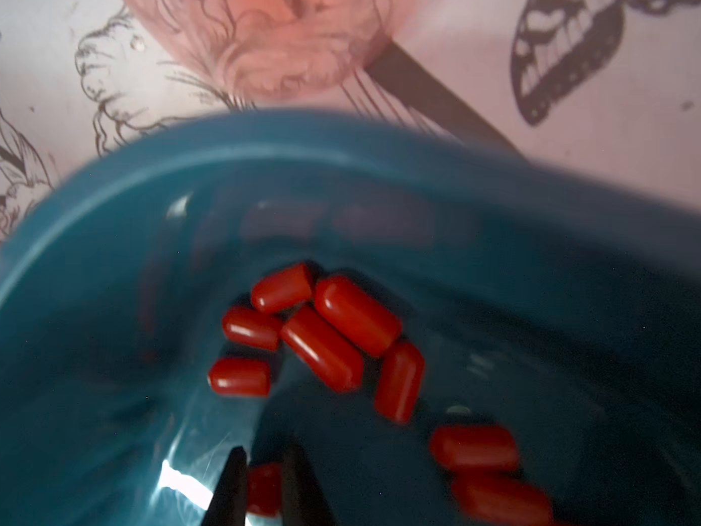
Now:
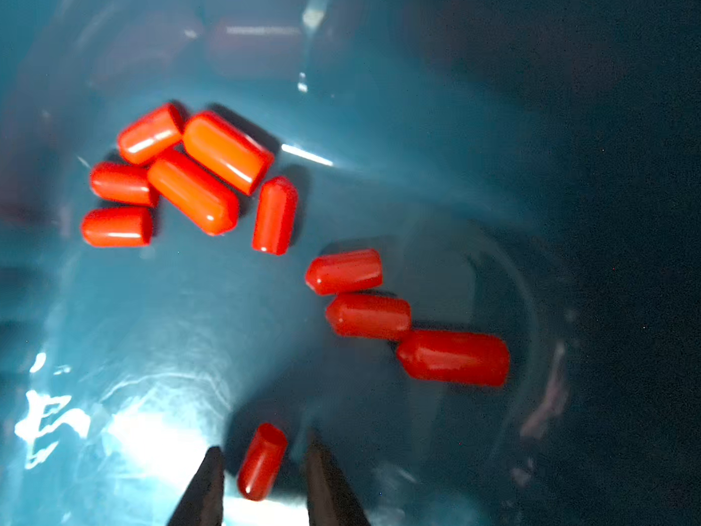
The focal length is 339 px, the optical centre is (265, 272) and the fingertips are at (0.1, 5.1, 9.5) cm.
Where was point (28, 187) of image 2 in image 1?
[166, 327]
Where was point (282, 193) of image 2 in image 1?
[410, 362]
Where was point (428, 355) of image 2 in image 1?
out of view
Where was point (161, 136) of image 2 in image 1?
[294, 293]
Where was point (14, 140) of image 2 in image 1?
[155, 285]
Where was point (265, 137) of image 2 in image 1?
[396, 302]
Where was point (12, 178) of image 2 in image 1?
[151, 321]
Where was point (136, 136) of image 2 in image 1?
[269, 290]
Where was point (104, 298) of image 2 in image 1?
[219, 431]
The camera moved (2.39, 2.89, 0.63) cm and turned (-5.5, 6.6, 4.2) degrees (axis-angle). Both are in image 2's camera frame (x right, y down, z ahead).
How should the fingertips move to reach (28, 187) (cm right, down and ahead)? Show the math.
Match in image 1: (166, 327)
Lens distortion: small, but non-square pixels can throw off triangulation
Estimated depth: about 8.6 cm
Right of the camera: about -6.0 cm
Down from the camera: about -2.0 cm
Offset = (right, down, depth) - fingertips = (-6.0, -2.0, 8.6) - (0.1, 5.1, 9.5) = (-6.1, -7.1, -0.9) cm
Between the fingers? no
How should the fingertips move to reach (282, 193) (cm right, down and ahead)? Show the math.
Match in image 1: (410, 362)
Lens distortion: small, but non-square pixels can throw off triangulation
Estimated depth: about 8.4 cm
Right of the camera: about 0.4 cm
Down from the camera: about -1.8 cm
Offset = (right, down, depth) - fingertips = (0.4, -1.8, 8.4) - (0.1, 5.1, 9.5) = (0.3, -6.9, -1.1) cm
Between the fingers? no
